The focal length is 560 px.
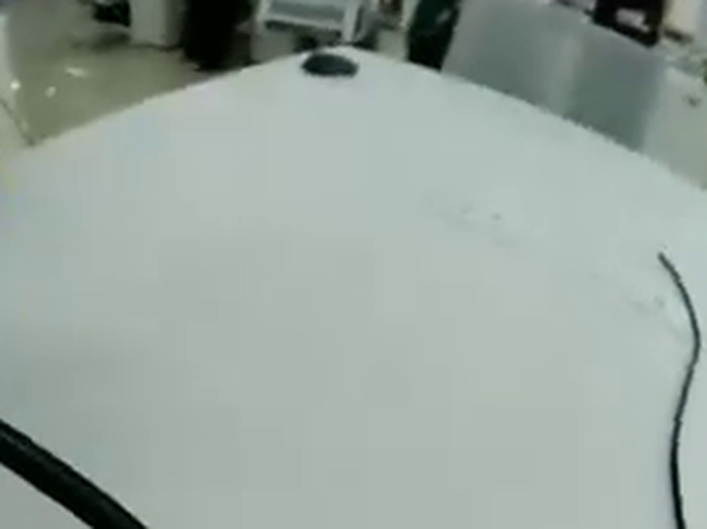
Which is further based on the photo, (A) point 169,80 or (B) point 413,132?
(A) point 169,80

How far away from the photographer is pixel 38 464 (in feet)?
0.271

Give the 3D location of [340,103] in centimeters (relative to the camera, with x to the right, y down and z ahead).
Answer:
(-1.1, -25.0, 84.6)

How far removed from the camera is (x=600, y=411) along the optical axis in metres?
0.382

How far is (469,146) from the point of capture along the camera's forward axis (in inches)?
30.85

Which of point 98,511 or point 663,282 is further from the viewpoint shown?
point 663,282

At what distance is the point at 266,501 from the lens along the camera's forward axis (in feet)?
0.898

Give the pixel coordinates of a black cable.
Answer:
[82, 501]

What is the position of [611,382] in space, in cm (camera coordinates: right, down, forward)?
(21.2, 8.2, 41.1)

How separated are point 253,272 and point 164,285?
7.2cm

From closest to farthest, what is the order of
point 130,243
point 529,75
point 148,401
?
point 148,401
point 130,243
point 529,75

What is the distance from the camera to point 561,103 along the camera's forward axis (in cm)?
107.0

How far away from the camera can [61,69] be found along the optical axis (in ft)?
11.103

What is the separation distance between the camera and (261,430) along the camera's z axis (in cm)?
31.3

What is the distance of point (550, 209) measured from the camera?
657 mm

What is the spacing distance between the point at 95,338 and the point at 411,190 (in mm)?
380

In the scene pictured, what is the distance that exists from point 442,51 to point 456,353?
2.338 m

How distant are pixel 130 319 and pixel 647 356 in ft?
1.436
